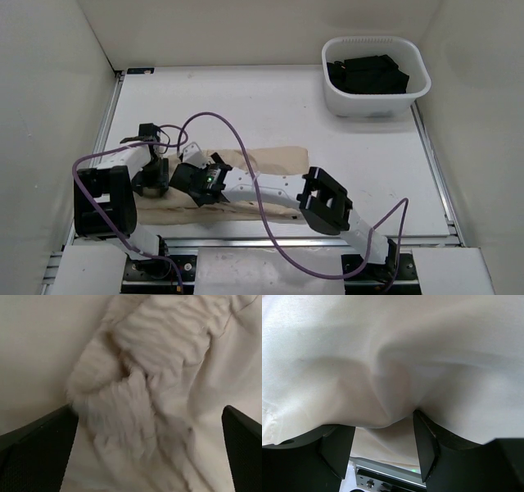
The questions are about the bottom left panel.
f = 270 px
Q: How far is the gathered elastic waistband at (201, 300) from where the picture was taken (centimeters)? Reply in plain English.
A: Relative to the camera, the gathered elastic waistband at (201, 300) sits at a depth of 13.4 cm.
Q: Let me know the depth of pixel (200, 342). In centimeters, please. Reply in plain English.
A: The range from the camera to pixel (200, 342) is 14.0 cm.
Q: Is pixel (117, 390) in front of pixel (33, 359), as seen from the camera? Return a boolean.
A: True
Q: Estimate the distance from the camera to pixel (185, 379). In centimeters, please. Reply in plain English.
A: The image puts pixel (185, 379) at a depth of 15.9 cm.
Q: From where this photo was taken, how far away is pixel (86, 302) (centimeters)? Reply in plain English.
A: From where the picture was taken, pixel (86, 302) is about 17.7 cm away.
Q: Distance of the gathered elastic waistband at (201, 300) relative to pixel (62, 452) (centimeters)? Reply in plain English.
A: The gathered elastic waistband at (201, 300) lies at a distance from pixel (62, 452) of about 10.2 cm.
Q: So how far is pixel (200, 342) from pixel (117, 390) (centimeters)? Reply in plain English.
A: The 3D distance between pixel (200, 342) and pixel (117, 390) comes to 5.1 cm.
Q: Work out how far pixel (255, 300) is from the camera's viewpoint. In centimeters, please. Reply in plain English.
A: The depth of pixel (255, 300) is 14.1 cm.
